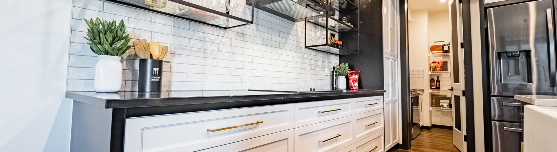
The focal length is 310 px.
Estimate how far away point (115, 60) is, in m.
1.40
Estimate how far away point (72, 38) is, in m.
1.45
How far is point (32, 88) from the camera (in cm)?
136.2
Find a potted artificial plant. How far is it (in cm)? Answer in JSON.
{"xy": [107, 52], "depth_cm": 139.7}
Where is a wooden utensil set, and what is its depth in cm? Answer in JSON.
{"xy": [150, 49], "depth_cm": 155.4}
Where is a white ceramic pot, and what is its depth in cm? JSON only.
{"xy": [108, 74], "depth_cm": 137.6}
